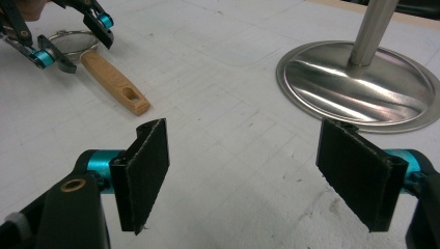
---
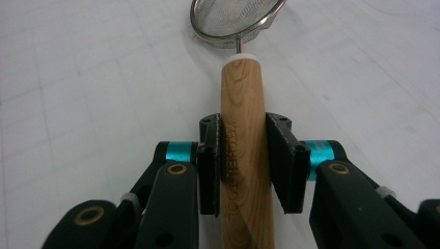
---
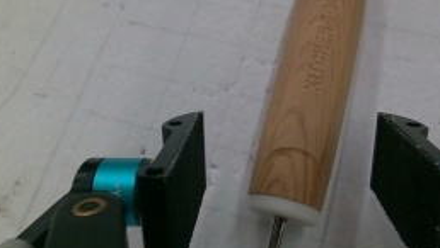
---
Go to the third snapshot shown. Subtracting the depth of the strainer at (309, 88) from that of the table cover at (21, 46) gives 4.8 centimeters.
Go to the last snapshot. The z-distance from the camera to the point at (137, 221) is 7.6 centimeters.
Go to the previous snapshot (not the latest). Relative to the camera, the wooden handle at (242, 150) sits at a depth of 8.5 centimeters.
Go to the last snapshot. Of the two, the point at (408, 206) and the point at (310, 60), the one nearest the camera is the point at (408, 206).
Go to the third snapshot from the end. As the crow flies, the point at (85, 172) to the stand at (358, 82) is 21.6 centimeters.
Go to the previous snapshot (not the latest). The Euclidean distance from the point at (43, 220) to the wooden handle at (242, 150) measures 10.0 centimeters.
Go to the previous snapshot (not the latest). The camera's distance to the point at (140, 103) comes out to 13.1 centimeters.
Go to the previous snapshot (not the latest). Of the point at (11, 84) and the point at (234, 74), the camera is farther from the point at (11, 84).
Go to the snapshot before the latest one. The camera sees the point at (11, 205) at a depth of 10.9 centimeters.
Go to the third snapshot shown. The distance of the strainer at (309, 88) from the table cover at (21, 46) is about 11.6 centimeters.
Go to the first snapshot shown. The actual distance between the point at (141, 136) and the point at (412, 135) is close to 19.1 centimeters.
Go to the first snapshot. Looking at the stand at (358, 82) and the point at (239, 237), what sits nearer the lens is the point at (239, 237).
